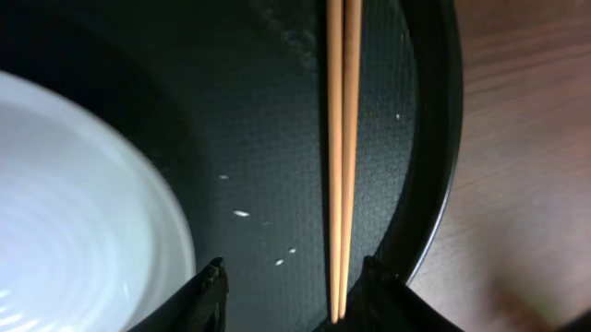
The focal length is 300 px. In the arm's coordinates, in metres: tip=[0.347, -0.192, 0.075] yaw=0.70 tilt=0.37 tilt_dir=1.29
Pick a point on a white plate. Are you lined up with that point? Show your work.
White plate: at (97, 259)
Going straight down, the gripper lands at: (250, 191)
Gap right in the picture ≈ -0.079 m
Gap up in the picture ≈ -0.029 m
Picture right, in the arm's axes = (cos(yaw), sin(yaw)) = (cos(0.70), sin(0.70)) = (0.765, 0.644)
Picture up, in the arm's axes = (-sin(yaw), cos(yaw)) = (-0.644, 0.765)
Move = gap right × picture right + gap up × picture up = -0.079 × (0.765, 0.644) + (-0.029) × (-0.644, 0.765) = (-0.042, -0.073) m
New position = tip + move = (0.347, -0.192) + (-0.042, -0.073) = (0.305, -0.265) m
Length of the move = √((-0.042)² + (-0.073)²) = 0.084 m
Lined up (within 0.02 m)? 0.084 ≥ 0.02, so no
